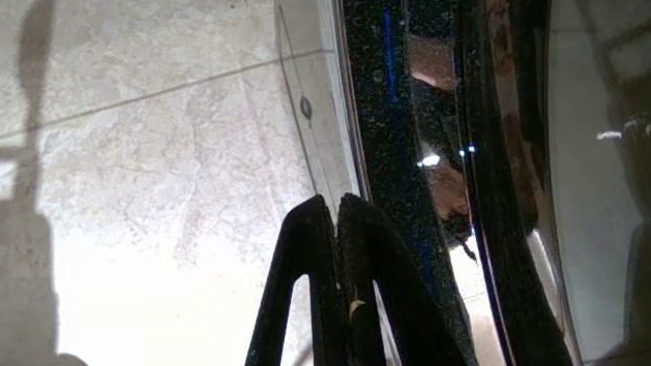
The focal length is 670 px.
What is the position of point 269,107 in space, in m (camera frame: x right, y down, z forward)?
(-0.051, -0.068, 0.626)

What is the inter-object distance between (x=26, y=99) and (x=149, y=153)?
0.410ft

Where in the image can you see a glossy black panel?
(650, 227)

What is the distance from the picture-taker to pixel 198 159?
615 millimetres

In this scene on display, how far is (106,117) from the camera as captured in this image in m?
0.616

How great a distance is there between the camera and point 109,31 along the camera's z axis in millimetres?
628

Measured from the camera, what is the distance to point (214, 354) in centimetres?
58.8

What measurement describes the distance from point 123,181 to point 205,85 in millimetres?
116

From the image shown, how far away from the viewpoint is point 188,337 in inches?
23.15

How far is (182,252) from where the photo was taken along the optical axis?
60.0 centimetres

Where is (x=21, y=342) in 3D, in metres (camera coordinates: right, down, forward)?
(-0.271, 0.143, 0.578)

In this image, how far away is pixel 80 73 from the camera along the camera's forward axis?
2.034 ft

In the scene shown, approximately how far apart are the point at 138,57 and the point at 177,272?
20.2 cm

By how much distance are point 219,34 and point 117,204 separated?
182mm

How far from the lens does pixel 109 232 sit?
0.599 m
